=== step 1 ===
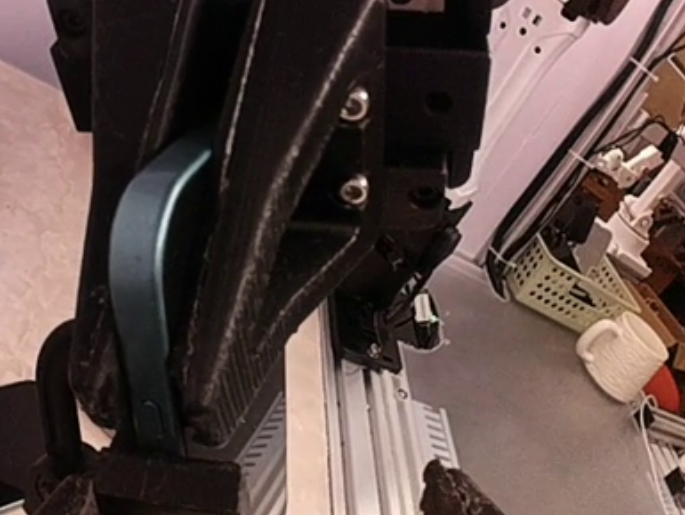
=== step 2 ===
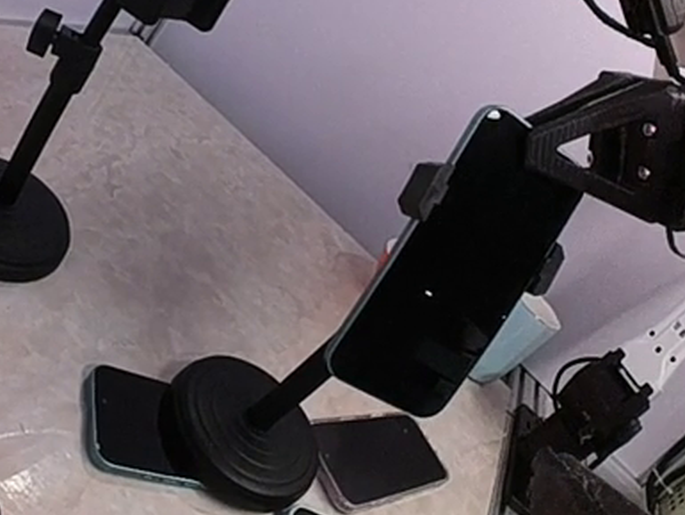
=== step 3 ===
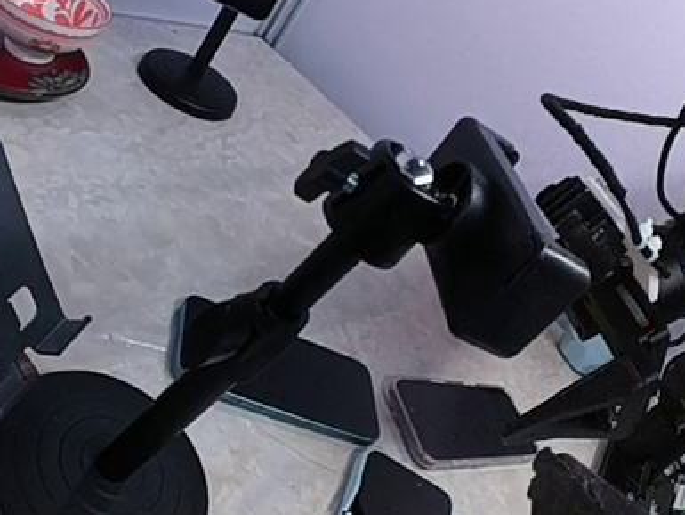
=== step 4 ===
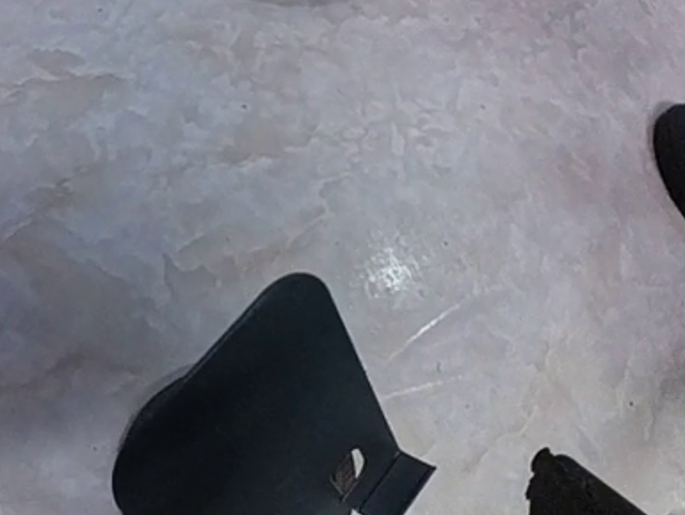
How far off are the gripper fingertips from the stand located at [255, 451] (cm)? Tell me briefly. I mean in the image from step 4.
Something like 4.3 cm.
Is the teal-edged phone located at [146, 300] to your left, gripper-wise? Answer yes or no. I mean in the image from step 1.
Yes.
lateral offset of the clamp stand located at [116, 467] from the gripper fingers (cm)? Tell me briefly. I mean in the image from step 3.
About 6.1 cm left, I think.
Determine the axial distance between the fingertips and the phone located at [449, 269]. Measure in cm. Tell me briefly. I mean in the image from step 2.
Around 16.8 cm forward.
